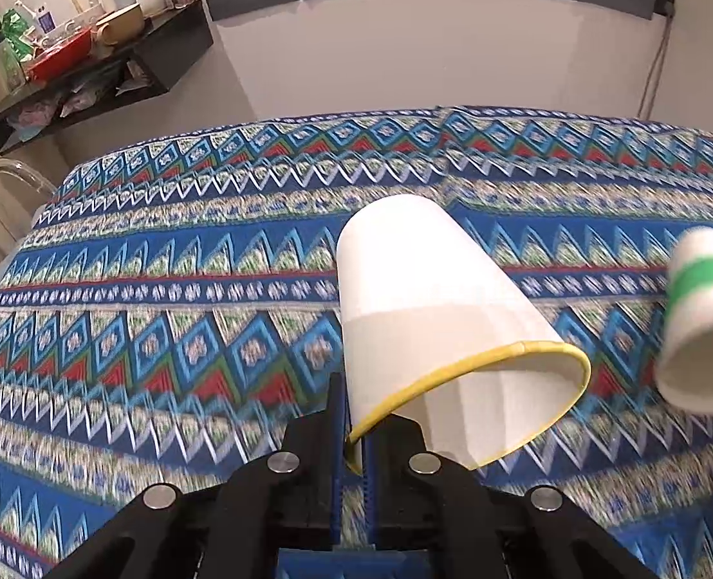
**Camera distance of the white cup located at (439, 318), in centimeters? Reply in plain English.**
Somewhere near 9.9cm.

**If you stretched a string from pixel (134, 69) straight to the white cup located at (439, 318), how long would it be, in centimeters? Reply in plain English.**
Close to 90.5cm.

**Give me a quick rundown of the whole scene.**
A black two-finger gripper is at the yellow rim of a tilted white cup over a surface covered in blue patterned cloth. Another white cup with a green stripe is partly visible at the right edge. A dark shelf with assorted items, including a red container, is in the top left against a pale wall.

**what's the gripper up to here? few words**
Gripping a cup by its rim

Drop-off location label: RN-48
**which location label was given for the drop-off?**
RN-48

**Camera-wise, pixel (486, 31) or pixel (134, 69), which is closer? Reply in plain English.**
The nearer one is pixel (134, 69).

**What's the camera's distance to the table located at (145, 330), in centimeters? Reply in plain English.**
Close to 23.4cm.

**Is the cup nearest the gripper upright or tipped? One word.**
Tipped

